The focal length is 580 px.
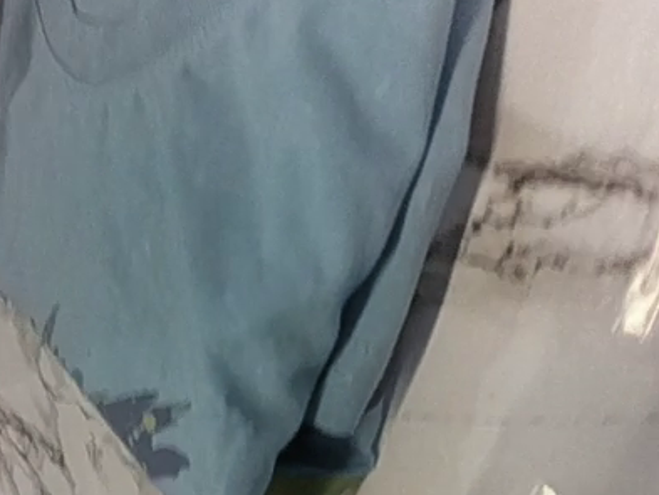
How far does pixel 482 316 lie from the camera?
0.389 ft

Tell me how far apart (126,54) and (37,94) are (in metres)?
0.068

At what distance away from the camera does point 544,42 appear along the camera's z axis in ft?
0.345

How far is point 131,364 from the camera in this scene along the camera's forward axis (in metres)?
0.135

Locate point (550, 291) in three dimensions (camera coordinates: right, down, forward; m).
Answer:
(0.044, 0.008, 0.109)

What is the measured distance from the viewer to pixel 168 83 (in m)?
0.131

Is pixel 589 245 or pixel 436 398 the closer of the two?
pixel 589 245

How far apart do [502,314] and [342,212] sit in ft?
0.135

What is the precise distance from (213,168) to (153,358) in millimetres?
46

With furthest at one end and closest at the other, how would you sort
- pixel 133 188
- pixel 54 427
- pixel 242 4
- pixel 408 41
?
1. pixel 54 427
2. pixel 133 188
3. pixel 242 4
4. pixel 408 41

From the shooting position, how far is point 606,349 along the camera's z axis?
0.102 m

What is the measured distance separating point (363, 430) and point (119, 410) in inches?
2.46

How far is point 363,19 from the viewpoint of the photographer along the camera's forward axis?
0.099 meters

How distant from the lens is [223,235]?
0.378 ft

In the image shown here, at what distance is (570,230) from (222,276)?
0.070 metres

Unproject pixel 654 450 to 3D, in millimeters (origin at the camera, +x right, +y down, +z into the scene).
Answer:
(65, 37, 96)

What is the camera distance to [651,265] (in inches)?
3.80

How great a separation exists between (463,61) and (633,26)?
0.034 meters

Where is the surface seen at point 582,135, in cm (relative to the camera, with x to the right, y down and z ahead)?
(4.9, -2.1, 10.3)

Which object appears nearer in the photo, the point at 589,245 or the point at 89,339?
the point at 589,245

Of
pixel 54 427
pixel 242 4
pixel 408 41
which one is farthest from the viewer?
pixel 54 427

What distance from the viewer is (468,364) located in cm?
12.1

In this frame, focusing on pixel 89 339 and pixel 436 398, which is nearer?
pixel 436 398
